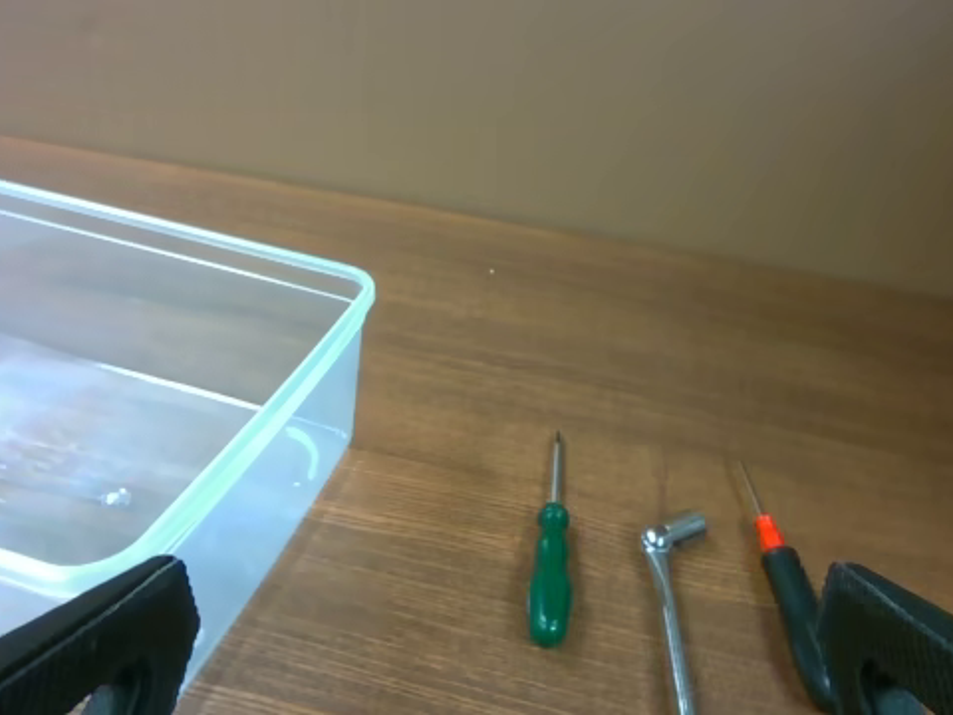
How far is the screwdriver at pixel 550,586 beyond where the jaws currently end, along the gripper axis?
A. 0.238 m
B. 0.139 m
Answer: B. 0.139 m
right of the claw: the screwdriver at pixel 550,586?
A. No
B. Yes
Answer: B. Yes
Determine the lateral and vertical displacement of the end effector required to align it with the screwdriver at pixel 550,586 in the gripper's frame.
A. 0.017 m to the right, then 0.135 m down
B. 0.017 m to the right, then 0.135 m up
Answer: A. 0.017 m to the right, then 0.135 m down
